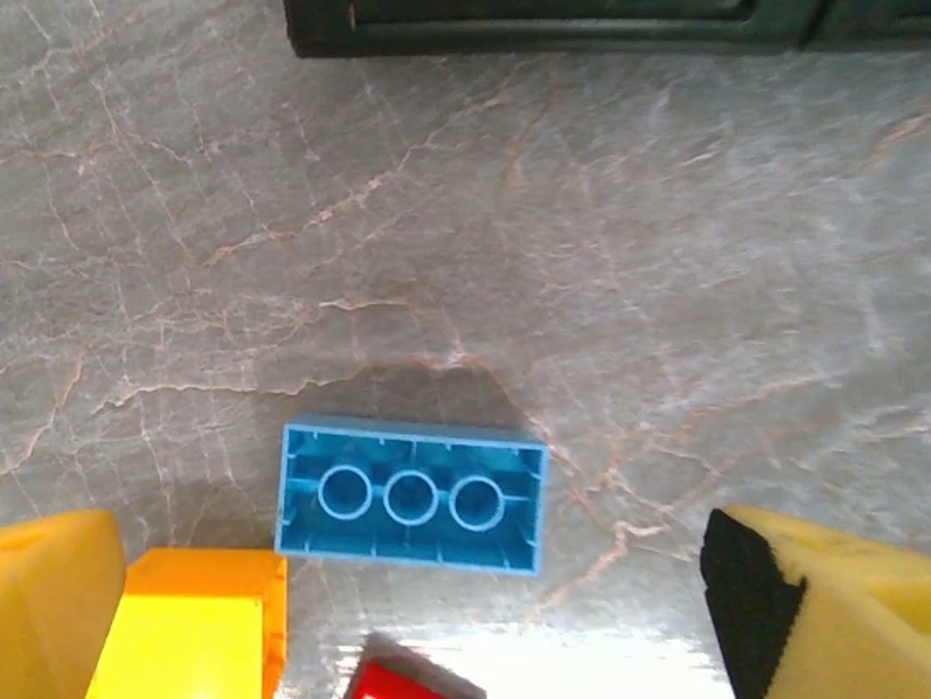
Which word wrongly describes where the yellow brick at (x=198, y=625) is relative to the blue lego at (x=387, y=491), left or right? right
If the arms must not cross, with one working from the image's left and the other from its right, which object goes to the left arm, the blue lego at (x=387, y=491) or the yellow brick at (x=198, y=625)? the yellow brick
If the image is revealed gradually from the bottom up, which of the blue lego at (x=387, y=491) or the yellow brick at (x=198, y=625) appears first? the yellow brick
